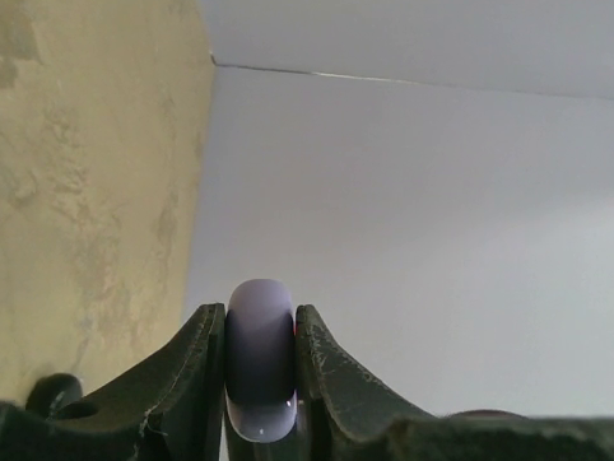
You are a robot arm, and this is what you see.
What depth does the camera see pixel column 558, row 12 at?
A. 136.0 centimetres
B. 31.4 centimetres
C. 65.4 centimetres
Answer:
C.
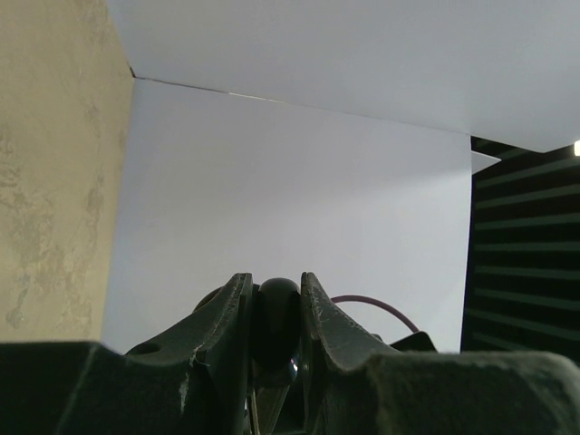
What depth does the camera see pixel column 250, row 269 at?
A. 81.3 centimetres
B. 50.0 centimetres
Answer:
A.
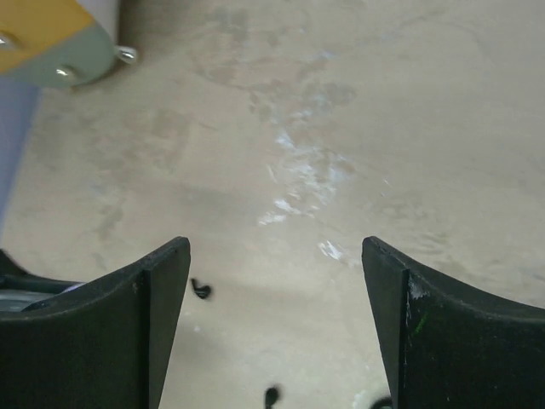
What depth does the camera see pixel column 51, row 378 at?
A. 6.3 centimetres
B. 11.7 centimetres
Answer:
A.
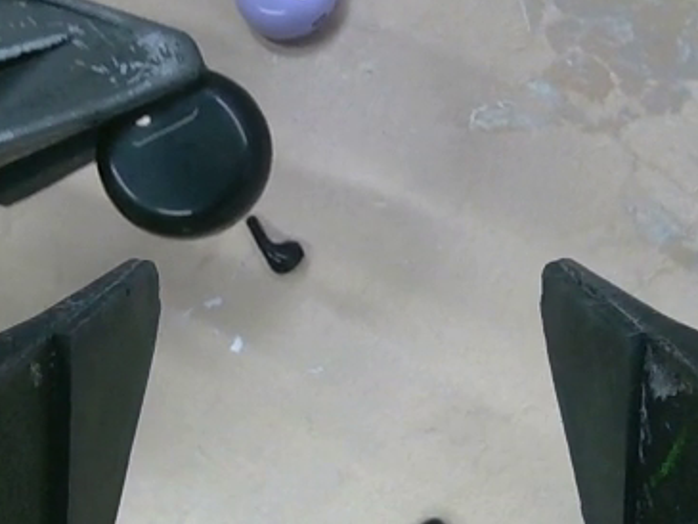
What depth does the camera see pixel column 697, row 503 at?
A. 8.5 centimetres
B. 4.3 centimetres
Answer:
A.
